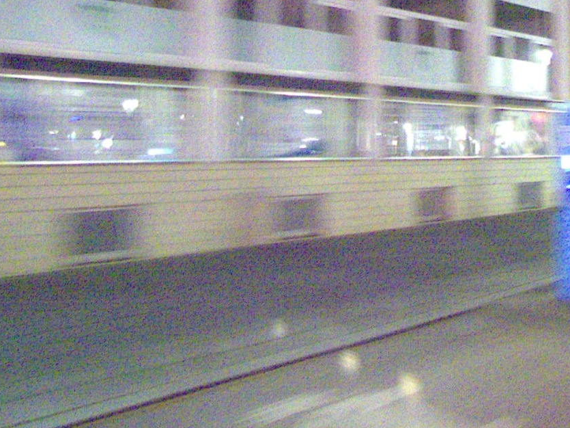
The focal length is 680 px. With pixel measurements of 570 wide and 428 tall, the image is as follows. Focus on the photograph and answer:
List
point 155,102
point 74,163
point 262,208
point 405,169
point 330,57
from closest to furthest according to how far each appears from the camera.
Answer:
point 74,163 < point 155,102 < point 262,208 < point 330,57 < point 405,169

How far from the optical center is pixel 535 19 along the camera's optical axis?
1471 cm

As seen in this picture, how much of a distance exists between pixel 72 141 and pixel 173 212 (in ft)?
4.88

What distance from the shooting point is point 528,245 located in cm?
911

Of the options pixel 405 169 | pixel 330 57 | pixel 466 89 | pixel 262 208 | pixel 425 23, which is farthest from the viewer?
pixel 425 23

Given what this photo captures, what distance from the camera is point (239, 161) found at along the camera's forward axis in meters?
8.99

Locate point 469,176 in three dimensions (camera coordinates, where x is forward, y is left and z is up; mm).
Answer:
(12033, -3287, 657)

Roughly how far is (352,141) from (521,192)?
4.52m

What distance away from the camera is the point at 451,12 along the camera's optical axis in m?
12.8

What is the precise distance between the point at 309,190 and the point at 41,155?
150 inches

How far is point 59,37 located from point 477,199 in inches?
307

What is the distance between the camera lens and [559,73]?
14021 mm

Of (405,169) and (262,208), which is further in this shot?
(405,169)

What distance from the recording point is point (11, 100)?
7.23m

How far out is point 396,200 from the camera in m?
10.9

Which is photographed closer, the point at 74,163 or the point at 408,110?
the point at 74,163

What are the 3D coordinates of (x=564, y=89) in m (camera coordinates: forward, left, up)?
(14.01, -5.85, 2.51)

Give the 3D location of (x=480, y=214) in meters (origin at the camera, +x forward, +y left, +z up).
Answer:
(12.29, -3.53, 0.00)

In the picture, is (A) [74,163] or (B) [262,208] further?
(B) [262,208]

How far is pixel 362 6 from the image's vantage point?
1022cm

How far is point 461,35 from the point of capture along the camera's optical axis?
12372 mm

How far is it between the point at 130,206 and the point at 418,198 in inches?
215

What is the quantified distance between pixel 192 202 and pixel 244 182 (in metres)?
0.82
